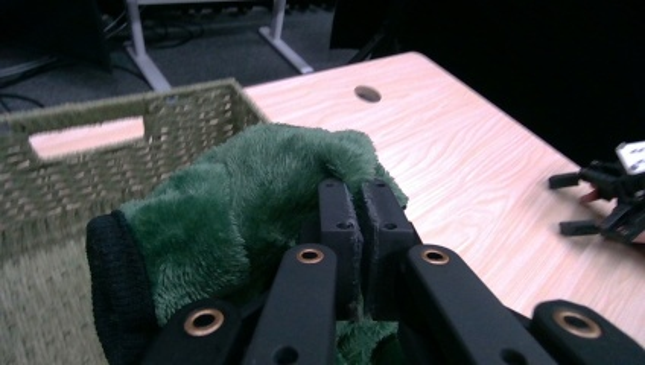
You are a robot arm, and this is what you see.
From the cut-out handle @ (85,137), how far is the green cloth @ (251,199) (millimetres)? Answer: 374 mm
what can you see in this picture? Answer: a fuzzy green cloth with a black edge, a woven basket, a table, black gripper jaws, another gripper on the right, table legs and cables
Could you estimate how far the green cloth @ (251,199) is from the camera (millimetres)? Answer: 110 mm
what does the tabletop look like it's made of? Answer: light wood or wood-effect laminate
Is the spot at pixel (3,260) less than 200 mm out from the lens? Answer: No
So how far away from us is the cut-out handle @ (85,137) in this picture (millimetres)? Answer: 381 mm
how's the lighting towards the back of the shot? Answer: it's quite dark back there, with some areas nearly black.
